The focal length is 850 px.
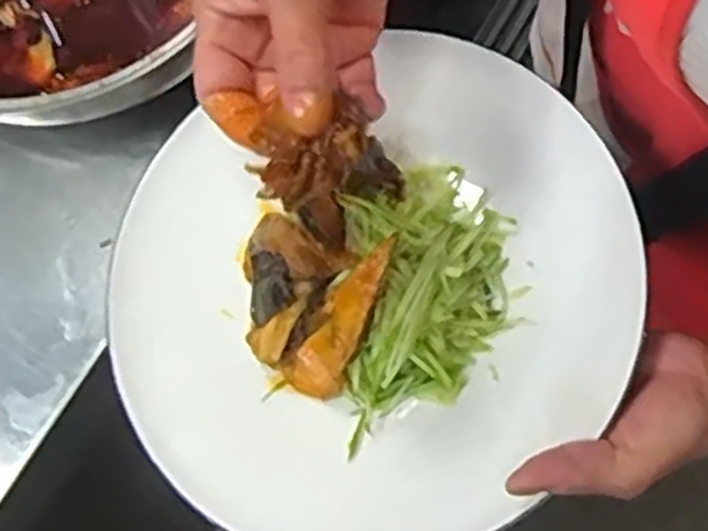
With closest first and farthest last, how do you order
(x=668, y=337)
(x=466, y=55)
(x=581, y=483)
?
(x=581, y=483) → (x=668, y=337) → (x=466, y=55)

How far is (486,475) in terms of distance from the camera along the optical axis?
1.278 ft

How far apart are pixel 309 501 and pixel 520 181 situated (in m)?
0.189

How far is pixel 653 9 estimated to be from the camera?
244 mm

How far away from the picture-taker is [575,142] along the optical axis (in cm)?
41.4

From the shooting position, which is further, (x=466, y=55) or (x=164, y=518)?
(x=164, y=518)

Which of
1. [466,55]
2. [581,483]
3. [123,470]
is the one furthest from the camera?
[123,470]

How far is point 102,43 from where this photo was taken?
499 mm

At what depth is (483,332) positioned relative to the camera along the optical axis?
42.7 cm

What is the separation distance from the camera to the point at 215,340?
0.444 meters

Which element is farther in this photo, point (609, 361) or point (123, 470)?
point (123, 470)

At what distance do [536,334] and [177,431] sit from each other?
0.588 ft

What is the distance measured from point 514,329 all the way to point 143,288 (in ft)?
0.609

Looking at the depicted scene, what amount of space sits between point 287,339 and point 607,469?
0.164 m

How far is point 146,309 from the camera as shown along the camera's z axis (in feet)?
1.437

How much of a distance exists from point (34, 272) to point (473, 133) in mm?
253

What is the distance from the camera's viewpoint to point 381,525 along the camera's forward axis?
15.36 inches

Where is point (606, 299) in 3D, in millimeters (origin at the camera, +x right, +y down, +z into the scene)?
(122, 16, 396)

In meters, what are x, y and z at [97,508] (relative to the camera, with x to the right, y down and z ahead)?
(-0.273, 0.263, 0.972)

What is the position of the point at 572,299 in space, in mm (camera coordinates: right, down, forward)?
(108, 17, 408)

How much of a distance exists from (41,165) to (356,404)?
22.9 centimetres

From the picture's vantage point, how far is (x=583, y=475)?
35.7 centimetres

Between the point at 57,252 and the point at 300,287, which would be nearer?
the point at 300,287
